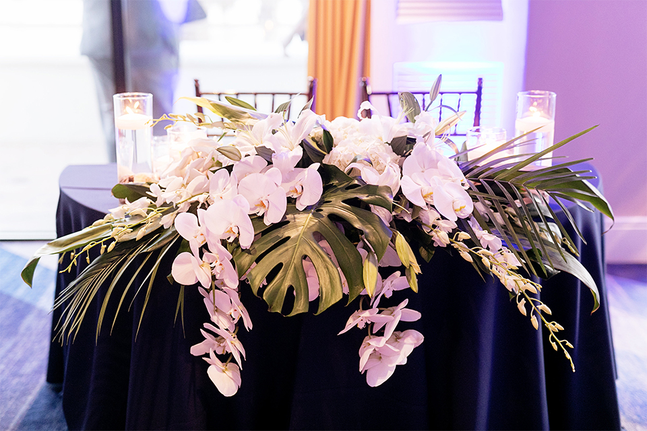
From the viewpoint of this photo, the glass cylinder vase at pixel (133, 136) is 9 feet away.
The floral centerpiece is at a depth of 6 feet.
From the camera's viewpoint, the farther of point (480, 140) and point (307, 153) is point (480, 140).
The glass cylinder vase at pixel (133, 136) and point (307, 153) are 3 feet apart.
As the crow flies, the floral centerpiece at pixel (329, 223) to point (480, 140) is 3 feet.
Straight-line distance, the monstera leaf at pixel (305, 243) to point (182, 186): 1 foot.
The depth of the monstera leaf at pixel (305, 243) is 6 feet.
